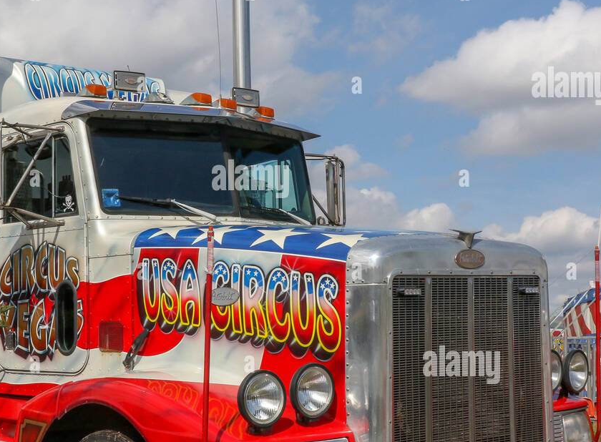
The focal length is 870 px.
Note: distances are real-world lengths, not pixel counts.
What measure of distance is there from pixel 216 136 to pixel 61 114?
3.50 feet

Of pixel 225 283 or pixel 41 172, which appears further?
pixel 41 172

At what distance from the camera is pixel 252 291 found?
469 cm

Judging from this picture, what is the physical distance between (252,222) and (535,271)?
1808mm

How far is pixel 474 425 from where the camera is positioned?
4.79 metres

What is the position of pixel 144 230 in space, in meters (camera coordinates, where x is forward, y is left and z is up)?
(5.29, 0.96, -0.06)

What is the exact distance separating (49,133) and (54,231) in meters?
0.65

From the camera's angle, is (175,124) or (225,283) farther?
(175,124)

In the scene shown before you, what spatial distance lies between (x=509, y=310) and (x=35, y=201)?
3.16 m

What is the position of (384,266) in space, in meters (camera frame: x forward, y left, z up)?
(4.44, -0.43, -0.23)

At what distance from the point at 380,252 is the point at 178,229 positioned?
137 centimetres

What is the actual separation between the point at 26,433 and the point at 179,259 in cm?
145

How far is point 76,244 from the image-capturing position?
5459 millimetres

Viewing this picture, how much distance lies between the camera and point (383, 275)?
443 centimetres

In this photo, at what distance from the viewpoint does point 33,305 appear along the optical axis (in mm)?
5755

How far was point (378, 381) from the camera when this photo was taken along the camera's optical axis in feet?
14.3

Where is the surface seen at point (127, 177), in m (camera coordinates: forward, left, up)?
(5.57, 1.12, 0.29)

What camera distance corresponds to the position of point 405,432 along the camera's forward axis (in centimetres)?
447

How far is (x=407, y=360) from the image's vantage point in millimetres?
4492

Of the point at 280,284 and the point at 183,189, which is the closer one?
the point at 280,284

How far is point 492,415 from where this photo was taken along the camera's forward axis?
16.1 ft
